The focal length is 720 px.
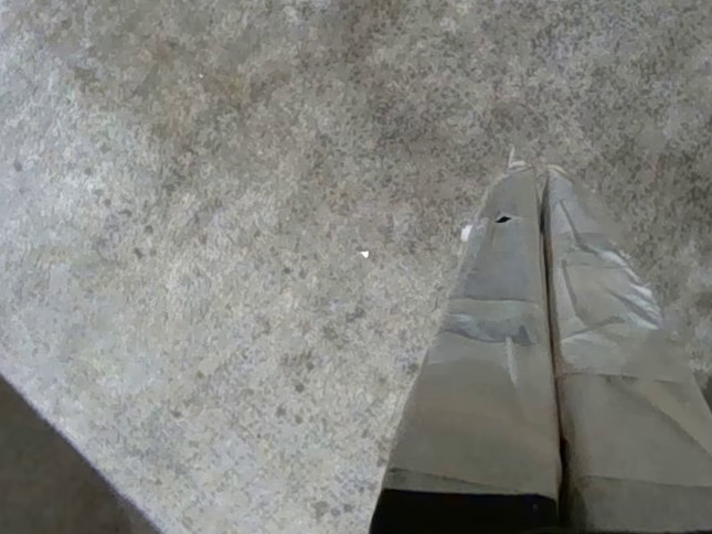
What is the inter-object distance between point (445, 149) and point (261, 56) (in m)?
0.151

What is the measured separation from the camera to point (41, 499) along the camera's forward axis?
0.633m

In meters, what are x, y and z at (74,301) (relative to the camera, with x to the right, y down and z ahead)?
(-0.214, 0.026, 0.596)

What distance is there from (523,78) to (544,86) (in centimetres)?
1.6

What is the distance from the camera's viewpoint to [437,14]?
503mm

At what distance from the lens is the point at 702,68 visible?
0.474 m

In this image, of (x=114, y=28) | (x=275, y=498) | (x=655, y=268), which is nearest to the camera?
(x=655, y=268)

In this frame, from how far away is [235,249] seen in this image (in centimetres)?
56.4

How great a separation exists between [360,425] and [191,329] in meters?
0.151

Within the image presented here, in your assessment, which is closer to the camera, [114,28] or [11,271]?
[114,28]

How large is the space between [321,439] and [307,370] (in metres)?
0.058

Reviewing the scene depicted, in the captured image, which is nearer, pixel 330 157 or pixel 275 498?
pixel 330 157

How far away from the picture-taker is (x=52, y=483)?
2.064 feet

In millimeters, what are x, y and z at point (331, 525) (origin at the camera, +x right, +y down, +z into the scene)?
(-16, 207, 594)

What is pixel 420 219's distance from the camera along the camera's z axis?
53.3 cm

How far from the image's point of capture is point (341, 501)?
58.8cm

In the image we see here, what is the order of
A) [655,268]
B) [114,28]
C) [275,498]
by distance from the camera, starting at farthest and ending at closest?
[275,498] → [114,28] → [655,268]

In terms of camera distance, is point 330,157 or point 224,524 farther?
point 224,524

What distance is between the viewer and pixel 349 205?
0.541 meters

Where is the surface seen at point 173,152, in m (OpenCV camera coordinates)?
(-0.133, -0.086, 0.558)

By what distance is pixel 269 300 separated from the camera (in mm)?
566

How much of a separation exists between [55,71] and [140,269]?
0.160 m

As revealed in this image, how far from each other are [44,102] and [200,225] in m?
0.147
